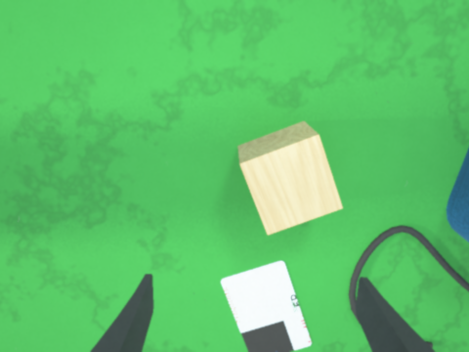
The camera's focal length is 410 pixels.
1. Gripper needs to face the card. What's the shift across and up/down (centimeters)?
1.9 right, then 11.8 down
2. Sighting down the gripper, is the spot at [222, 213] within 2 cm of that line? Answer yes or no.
no
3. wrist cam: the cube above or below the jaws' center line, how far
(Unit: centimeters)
1.2 up
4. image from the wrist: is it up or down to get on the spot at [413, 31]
up
